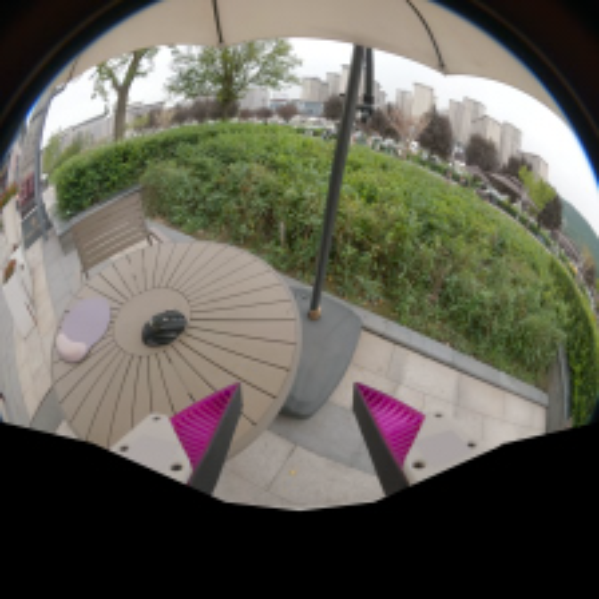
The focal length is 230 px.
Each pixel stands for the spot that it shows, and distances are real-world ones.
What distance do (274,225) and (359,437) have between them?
1787 millimetres

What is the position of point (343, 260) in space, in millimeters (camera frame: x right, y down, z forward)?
(339, -294, 1780)

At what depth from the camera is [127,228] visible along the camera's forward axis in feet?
3.353

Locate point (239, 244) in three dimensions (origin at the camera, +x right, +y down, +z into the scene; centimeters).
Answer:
(-58.7, -52.4, 218.3)

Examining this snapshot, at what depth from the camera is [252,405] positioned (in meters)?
0.427

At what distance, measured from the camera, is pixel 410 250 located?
1605mm

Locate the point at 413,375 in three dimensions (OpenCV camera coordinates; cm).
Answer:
(80.0, 54.4, 145.3)

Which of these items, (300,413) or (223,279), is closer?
(223,279)

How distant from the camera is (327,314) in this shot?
1.585 metres

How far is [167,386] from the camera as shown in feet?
1.383

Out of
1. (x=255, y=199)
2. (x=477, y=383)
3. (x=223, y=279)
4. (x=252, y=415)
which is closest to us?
(x=252, y=415)

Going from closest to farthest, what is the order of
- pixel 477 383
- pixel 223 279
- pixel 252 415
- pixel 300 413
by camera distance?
pixel 252 415 → pixel 223 279 → pixel 300 413 → pixel 477 383

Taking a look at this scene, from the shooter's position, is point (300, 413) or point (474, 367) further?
point (474, 367)

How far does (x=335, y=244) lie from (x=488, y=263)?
1288mm

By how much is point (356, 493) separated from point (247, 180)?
258.3 cm

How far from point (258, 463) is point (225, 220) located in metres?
2.118

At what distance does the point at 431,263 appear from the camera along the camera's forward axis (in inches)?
61.67

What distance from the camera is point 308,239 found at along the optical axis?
72.97 inches

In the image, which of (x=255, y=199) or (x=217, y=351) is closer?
(x=217, y=351)

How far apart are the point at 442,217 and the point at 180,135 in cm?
402.6

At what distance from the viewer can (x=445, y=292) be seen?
1605 millimetres

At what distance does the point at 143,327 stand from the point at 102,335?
141mm

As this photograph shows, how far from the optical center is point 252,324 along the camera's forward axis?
0.579 metres
